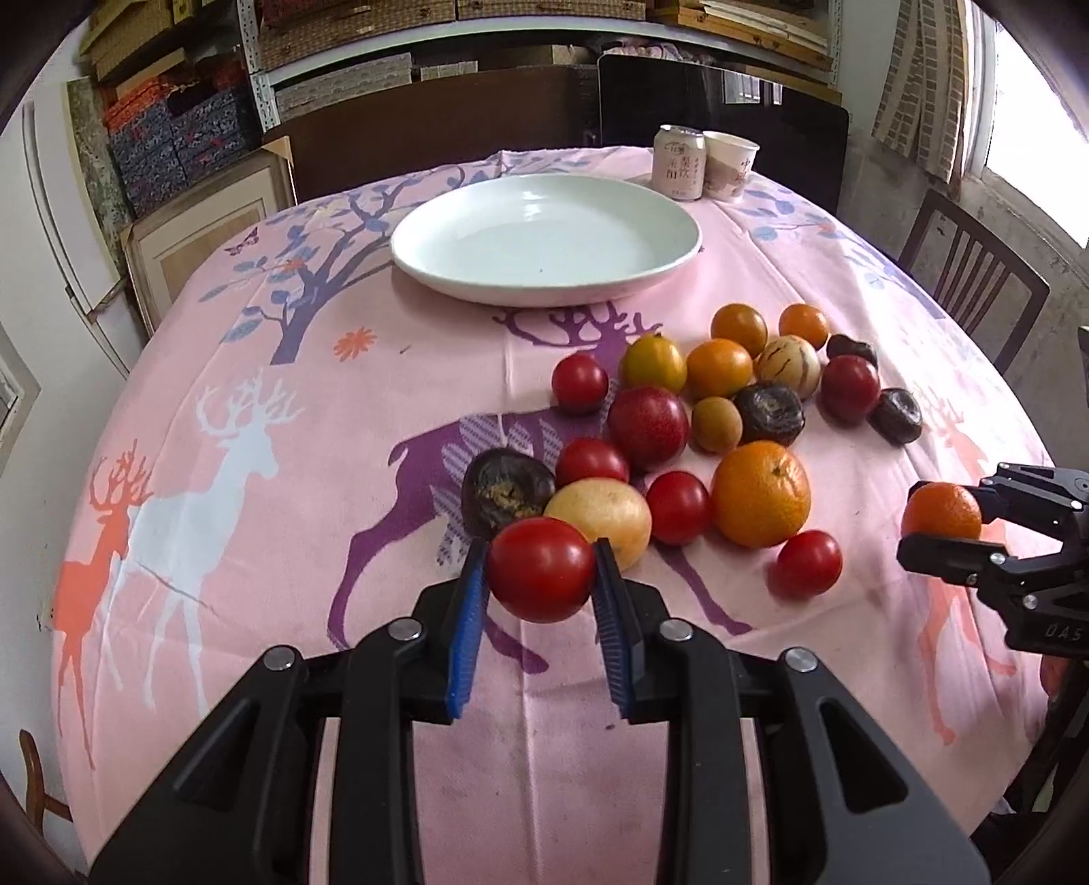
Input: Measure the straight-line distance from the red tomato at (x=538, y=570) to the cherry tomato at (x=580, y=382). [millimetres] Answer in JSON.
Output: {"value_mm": 121}
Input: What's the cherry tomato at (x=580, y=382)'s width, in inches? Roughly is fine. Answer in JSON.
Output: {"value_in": 1}
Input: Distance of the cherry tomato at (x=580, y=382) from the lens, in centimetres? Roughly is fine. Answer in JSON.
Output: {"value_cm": 21}
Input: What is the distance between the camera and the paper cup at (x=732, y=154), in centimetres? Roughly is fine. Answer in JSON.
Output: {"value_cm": 36}
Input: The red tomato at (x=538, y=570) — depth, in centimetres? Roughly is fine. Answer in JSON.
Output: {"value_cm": 11}
